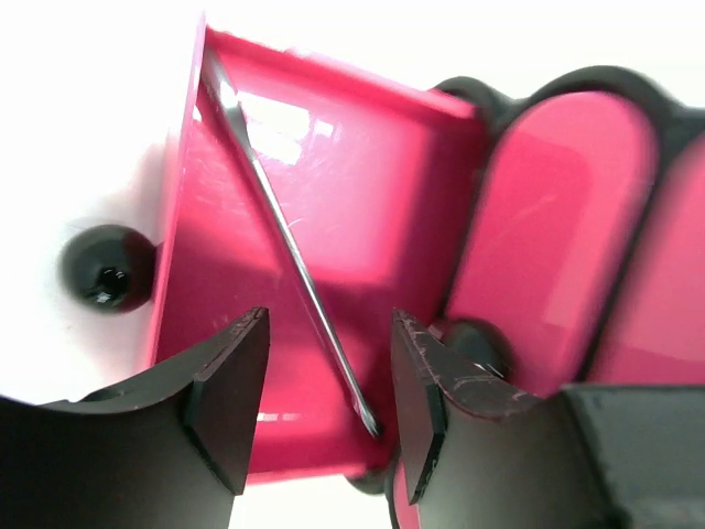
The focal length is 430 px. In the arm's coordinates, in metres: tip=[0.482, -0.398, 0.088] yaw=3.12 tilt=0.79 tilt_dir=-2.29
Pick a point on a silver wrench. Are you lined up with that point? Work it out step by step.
Silver wrench: at (221, 90)
Going straight down, the gripper lands at: (269, 277)
Offset right in the picture ≈ -0.017 m
Offset up in the picture ≈ 0.075 m
Picture right, in the arm's axes = (cos(yaw), sin(yaw)) = (cos(3.12), sin(3.12)) = (-1.000, 0.022)
Picture up, in the arm's axes = (-sin(yaw), cos(yaw)) = (-0.022, -1.000)
Move = offset right × picture right + offset up × picture up = -0.017 × (-1.000, 0.022) + 0.075 × (-0.022, -1.000) = (0.015, -0.075) m
Target = tip + move = (0.482, -0.398) + (0.015, -0.075) = (0.497, -0.473) m
Length of the move = √(0.015² + (-0.075)²) = 0.076 m
Lined up (within 0.02 m)? 0.076 ≥ 0.02, so no
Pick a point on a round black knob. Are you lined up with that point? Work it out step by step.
Round black knob: at (108, 261)
Going straight down, the gripper lands at: (269, 277)
Offset right in the picture ≈ -0.061 m
Offset up in the picture ≈ 0.021 m
Picture right, in the arm's axes = (cos(yaw), sin(yaw)) = (cos(3.12), sin(3.12)) = (-1.000, 0.022)
Picture up, in the arm's axes = (-sin(yaw), cos(yaw)) = (-0.022, -1.000)
Move = offset right × picture right + offset up × picture up = -0.061 × (-1.000, 0.022) + 0.021 × (-0.022, -1.000) = (0.061, -0.022) m
Target = tip + move = (0.482, -0.398) + (0.061, -0.022) = (0.543, -0.420) m
Length of the move = √(0.061² + (-0.022)²) = 0.065 m
Lined up (within 0.02 m)? 0.065 ≥ 0.02, so no
